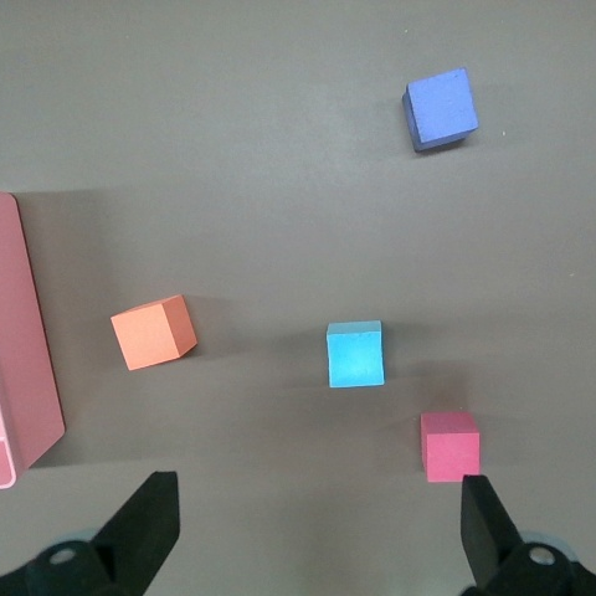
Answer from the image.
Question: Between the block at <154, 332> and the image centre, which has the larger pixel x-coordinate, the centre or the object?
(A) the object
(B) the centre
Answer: B

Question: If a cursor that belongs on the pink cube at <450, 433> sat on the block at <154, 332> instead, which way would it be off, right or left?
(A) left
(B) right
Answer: A

